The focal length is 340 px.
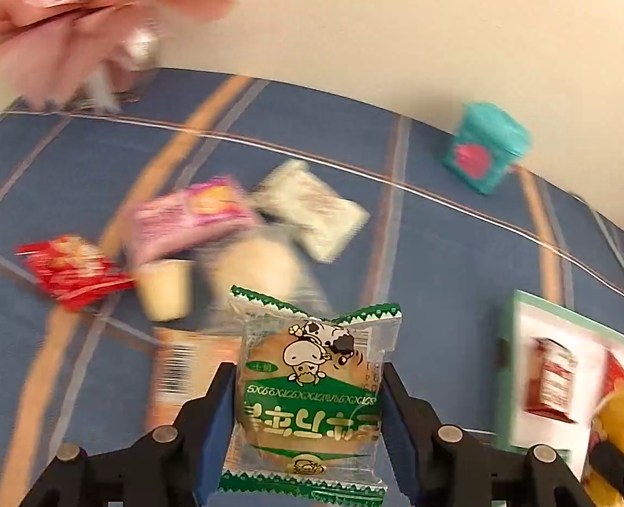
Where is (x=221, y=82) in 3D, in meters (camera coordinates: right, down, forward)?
(-0.123, -0.242, 0.413)

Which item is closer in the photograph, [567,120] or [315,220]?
[315,220]

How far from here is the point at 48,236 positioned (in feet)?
0.809

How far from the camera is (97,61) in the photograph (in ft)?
0.752

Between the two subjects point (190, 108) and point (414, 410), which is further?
point (190, 108)

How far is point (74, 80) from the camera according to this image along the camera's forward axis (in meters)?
0.240

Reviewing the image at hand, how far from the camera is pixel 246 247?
0.228m

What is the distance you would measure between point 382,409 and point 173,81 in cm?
48.6

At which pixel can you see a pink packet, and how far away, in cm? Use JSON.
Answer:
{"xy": [191, 217], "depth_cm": 24.0}

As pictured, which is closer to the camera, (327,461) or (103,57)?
(327,461)

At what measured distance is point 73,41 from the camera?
23.0 cm

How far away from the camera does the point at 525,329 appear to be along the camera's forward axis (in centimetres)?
27.1

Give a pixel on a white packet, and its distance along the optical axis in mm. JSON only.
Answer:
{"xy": [313, 209], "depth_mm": 284}

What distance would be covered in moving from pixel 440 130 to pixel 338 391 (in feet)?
1.424

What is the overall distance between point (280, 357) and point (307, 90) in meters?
0.415

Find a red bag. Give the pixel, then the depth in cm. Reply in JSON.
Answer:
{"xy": [74, 271], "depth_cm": 19.0}

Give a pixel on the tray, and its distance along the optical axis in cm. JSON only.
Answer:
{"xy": [517, 309], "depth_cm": 25.3}

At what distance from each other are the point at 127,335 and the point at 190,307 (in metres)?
0.054

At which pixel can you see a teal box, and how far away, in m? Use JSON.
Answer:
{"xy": [487, 149], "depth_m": 0.326}

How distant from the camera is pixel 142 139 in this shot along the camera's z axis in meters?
0.330

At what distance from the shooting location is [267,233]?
0.787 feet

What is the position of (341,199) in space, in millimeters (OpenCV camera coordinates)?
(26, -49, 296)
